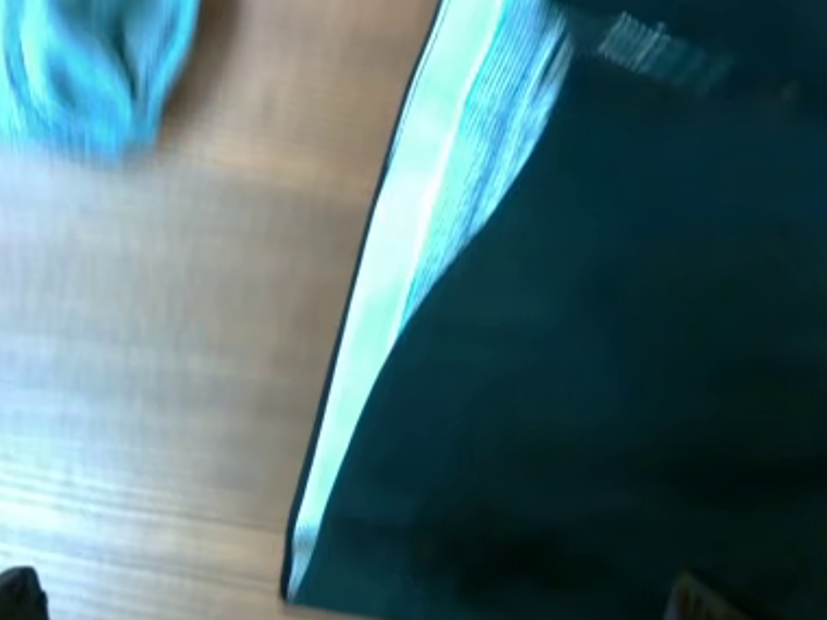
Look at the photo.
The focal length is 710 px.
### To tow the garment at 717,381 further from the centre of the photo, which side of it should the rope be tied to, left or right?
right

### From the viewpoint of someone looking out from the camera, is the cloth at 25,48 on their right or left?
left

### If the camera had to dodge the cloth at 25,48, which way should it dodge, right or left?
right

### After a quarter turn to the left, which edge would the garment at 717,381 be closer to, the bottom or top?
top

